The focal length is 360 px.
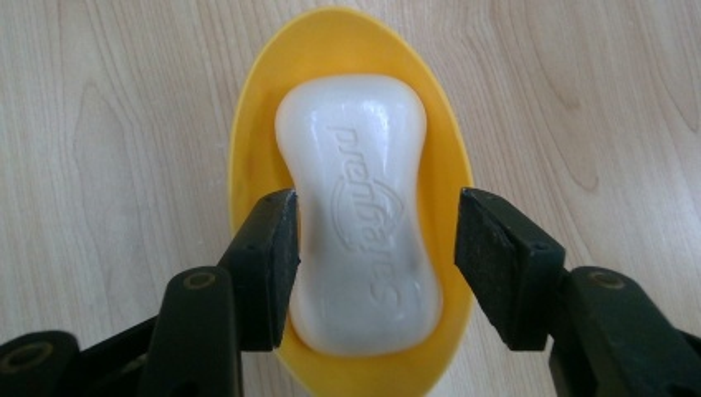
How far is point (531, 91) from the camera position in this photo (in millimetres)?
180

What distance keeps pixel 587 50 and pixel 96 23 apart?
24.1cm

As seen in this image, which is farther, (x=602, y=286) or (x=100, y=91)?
(x=100, y=91)

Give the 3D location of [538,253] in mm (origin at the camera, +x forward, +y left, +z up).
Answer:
(68, -36, -11)

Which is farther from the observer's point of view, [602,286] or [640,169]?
[640,169]

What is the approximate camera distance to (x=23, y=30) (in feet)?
0.531

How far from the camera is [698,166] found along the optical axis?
0.603 feet

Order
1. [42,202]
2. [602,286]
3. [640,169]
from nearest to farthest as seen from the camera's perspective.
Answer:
[602,286] → [42,202] → [640,169]

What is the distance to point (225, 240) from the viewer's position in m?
0.161

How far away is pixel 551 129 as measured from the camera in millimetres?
179

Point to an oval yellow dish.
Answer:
(257,100)

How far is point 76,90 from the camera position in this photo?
0.530 ft

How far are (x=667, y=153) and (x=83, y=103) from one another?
0.285 metres

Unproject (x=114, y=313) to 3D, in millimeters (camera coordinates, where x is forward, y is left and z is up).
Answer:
(155, 102, -50)

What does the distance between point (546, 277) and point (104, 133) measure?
0.180 metres

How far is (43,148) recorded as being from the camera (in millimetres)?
158

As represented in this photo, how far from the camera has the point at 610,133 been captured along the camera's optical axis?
18.2 cm

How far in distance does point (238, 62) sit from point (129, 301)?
0.389 ft
